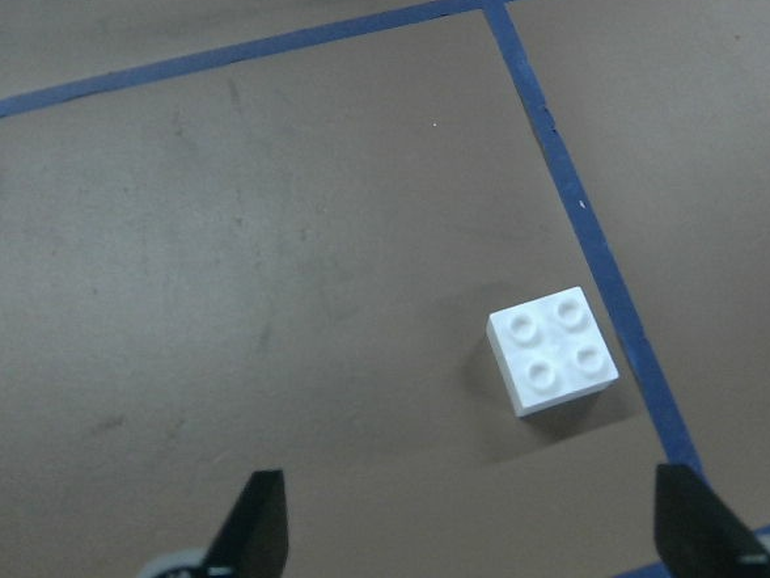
Q: L/R offset to the block from the tips?
A: About 2.8 centimetres right.
Q: Report the block's offset above or below the gripper's aim line in the gripper's own frame.
A: Moving 2.8 centimetres up aligns it.
Q: If the gripper moves 1 centimetre in the direction it points, is it still short of the block, or not?
A: yes
